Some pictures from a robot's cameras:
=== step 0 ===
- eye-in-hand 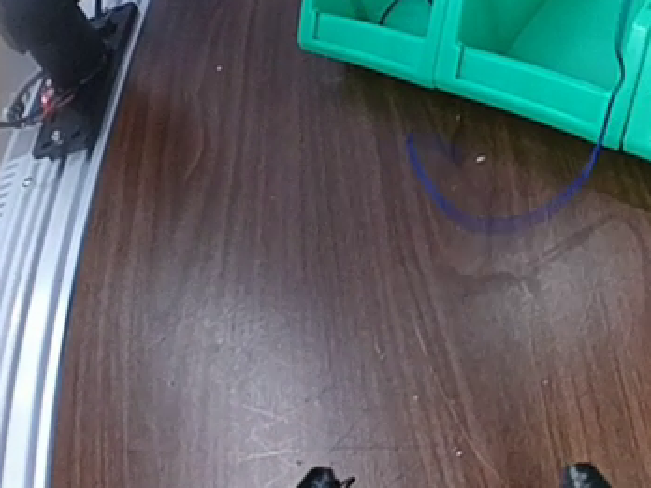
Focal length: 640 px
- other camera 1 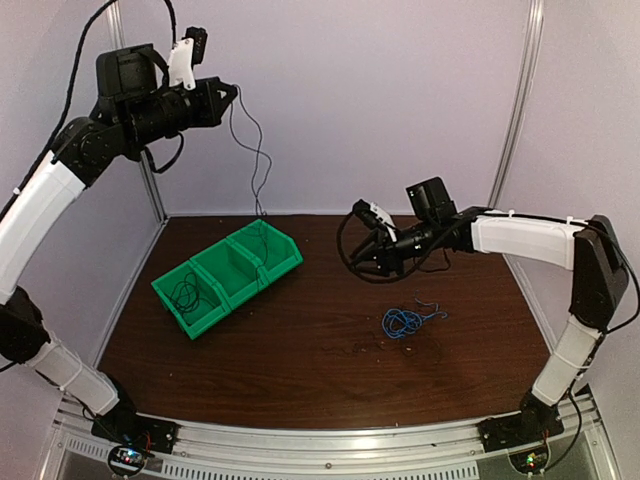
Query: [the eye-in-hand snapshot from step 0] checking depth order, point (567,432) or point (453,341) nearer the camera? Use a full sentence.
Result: Of point (567,432) and point (453,341), the camera is closer to point (567,432).
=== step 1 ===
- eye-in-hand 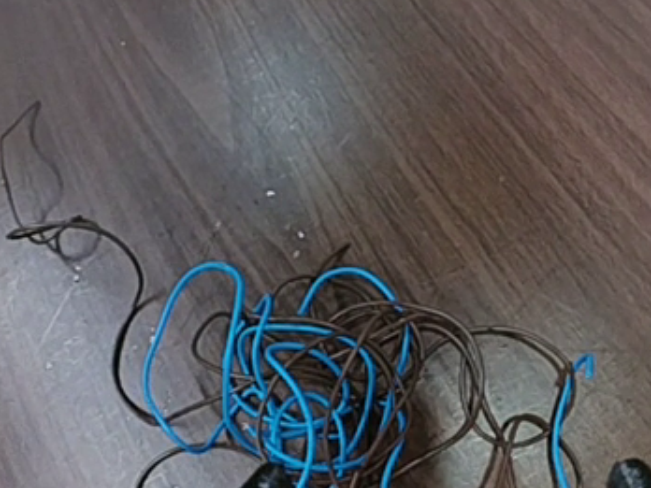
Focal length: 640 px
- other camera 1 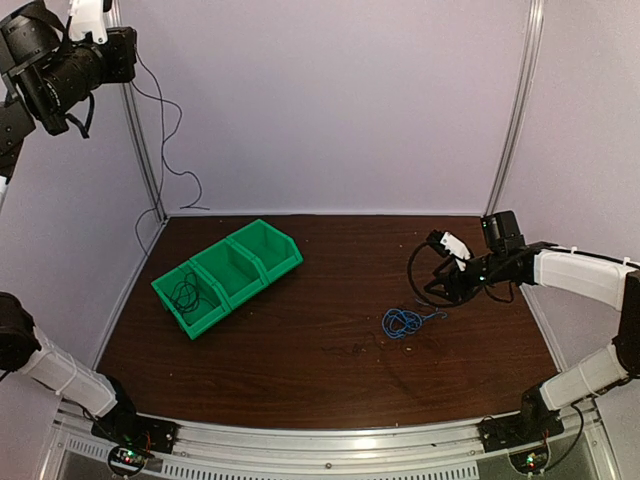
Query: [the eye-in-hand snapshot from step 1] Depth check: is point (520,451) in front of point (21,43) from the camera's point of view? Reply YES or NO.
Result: YES
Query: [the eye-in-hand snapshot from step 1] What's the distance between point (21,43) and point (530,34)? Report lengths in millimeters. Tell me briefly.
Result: Straight-line distance, point (21,43) to point (530,34): 263 mm.
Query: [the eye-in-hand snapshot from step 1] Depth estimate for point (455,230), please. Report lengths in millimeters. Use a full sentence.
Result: Along the camera's viewing axis, point (455,230) is 237 mm out.
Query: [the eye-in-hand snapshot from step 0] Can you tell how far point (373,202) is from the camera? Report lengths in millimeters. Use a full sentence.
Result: Looking through the camera, point (373,202) is about 374 mm away.
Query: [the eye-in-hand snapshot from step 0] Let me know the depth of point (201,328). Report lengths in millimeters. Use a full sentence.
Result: The distance from the camera to point (201,328) is 371 mm.
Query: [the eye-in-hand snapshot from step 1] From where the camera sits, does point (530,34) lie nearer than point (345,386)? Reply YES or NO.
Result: NO
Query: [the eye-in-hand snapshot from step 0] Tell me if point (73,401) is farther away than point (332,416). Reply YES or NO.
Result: YES
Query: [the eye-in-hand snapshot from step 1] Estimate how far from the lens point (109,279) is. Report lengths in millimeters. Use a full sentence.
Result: Relative to the camera, point (109,279) sits at a depth of 256 mm.
